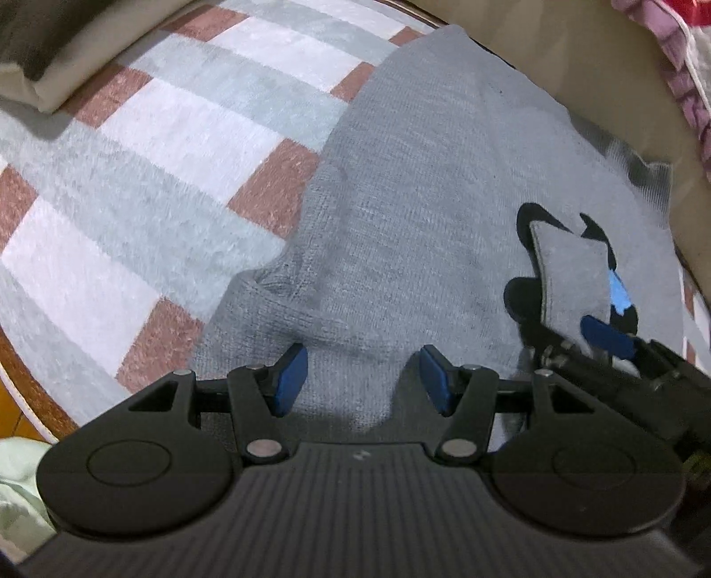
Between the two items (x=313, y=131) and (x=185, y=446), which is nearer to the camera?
(x=185, y=446)

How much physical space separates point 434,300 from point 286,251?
94mm

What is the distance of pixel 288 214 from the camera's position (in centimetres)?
19.8

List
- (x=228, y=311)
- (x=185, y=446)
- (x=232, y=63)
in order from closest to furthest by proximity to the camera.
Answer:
(x=185, y=446)
(x=228, y=311)
(x=232, y=63)

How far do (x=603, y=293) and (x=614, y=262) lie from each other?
9.6cm

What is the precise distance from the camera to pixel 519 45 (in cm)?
33.7

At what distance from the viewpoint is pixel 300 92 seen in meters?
0.236

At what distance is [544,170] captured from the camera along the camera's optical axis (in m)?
0.299

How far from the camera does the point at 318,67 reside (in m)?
0.253

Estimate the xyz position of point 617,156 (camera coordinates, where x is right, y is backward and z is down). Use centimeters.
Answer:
(39.9, -37.3, -18.6)

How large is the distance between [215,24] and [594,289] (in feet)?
1.432

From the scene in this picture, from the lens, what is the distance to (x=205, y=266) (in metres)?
0.173

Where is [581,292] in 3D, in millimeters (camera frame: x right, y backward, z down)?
(178, -224, 13)

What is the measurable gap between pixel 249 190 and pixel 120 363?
13.0 cm

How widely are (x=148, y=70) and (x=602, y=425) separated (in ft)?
1.166

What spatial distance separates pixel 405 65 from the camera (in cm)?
28.9

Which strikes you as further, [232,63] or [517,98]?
[517,98]

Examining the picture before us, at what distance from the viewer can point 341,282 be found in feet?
0.606

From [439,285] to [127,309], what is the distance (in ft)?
0.620

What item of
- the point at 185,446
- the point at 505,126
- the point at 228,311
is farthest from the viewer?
the point at 505,126

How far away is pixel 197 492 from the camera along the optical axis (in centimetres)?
4.4

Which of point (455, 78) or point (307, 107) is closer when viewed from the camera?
point (307, 107)

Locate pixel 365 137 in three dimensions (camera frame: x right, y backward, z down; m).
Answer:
(0.005, -0.237, -0.106)
